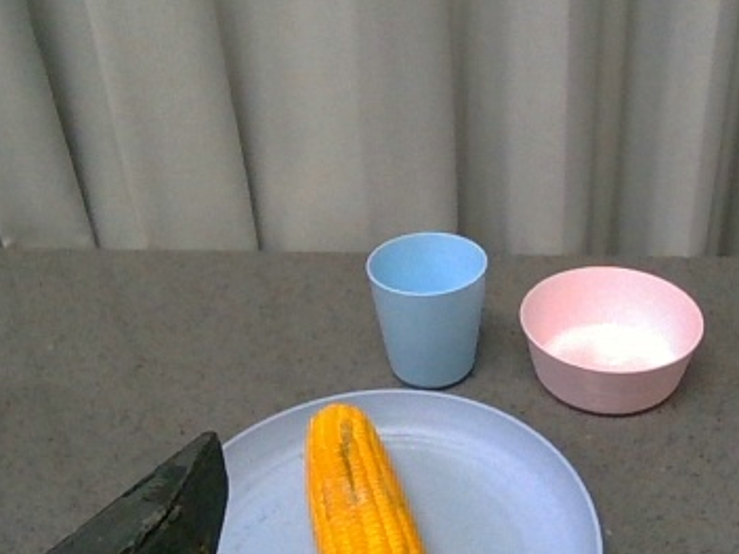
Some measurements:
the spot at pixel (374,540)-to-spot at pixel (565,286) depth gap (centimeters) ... 19.7
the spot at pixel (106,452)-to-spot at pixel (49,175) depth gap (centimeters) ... 19.3
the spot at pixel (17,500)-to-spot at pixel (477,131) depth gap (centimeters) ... 16.9
